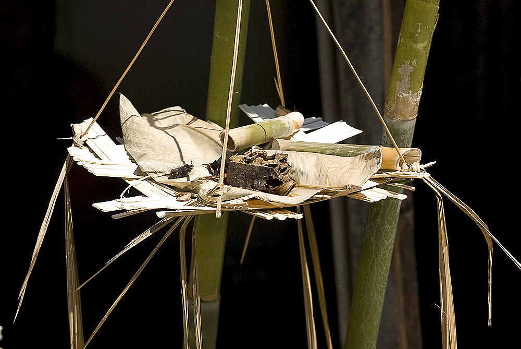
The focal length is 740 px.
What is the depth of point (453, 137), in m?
1.201
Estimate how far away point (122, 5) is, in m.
1.132
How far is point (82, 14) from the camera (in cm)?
111.0
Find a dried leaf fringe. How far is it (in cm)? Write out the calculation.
Pixel: (44, 228)
Edges: (13, 321), (67, 155)
Span in the image = √((67 − 13)² + (321 − 155)²) = 175 px
Physical span ≈ 19.9 cm
Distance from the camera = focal length × physical span ÷ span in the image = 740 × 19.9 ÷ 175 = 84.1 cm
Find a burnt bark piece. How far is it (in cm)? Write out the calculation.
Pixel: (258, 170)
Edges: (226, 171), (290, 169)
Span in the image = √((290 − 226)² + (171 − 169)²) = 64 px
Physical span ≈ 7.1 cm
Distance from the camera = focal length × physical span ÷ span in the image = 740 × 7.1 ÷ 64 = 82.1 cm
